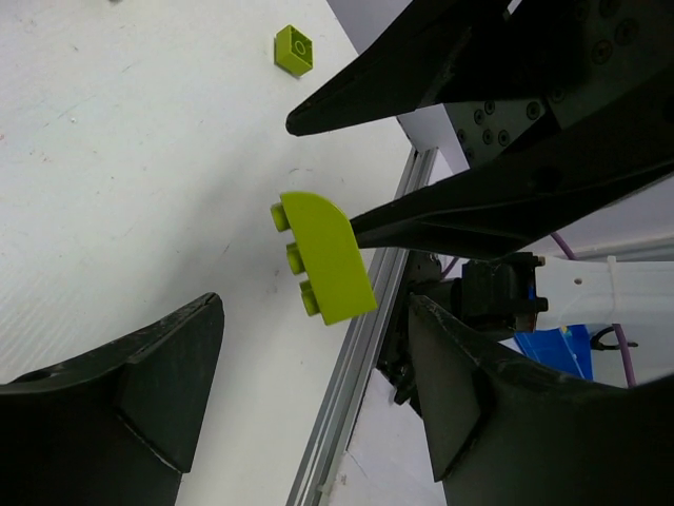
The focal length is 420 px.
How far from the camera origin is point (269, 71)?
388 mm

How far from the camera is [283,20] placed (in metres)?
0.419

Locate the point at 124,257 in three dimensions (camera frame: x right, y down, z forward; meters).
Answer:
(-0.127, 0.000, 0.256)

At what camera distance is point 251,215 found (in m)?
0.342

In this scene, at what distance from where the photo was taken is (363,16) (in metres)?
0.537

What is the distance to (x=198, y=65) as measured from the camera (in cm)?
32.5

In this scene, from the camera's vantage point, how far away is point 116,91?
26.9 cm

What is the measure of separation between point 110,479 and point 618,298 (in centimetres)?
42.1

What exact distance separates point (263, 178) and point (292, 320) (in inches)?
4.96

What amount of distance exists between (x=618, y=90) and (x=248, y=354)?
0.274 meters

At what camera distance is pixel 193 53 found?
323mm

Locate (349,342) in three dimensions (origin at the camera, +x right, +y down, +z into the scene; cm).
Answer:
(2.0, 8.5, 41.4)

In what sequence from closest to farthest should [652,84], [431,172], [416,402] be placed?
[652,84]
[416,402]
[431,172]

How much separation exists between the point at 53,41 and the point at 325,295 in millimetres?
239

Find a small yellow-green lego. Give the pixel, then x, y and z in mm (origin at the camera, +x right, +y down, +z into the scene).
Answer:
(293,50), at (-34, -198, 393)

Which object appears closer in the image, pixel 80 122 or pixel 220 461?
pixel 80 122

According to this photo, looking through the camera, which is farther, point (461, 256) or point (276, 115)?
point (276, 115)

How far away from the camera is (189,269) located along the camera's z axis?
29.0 cm
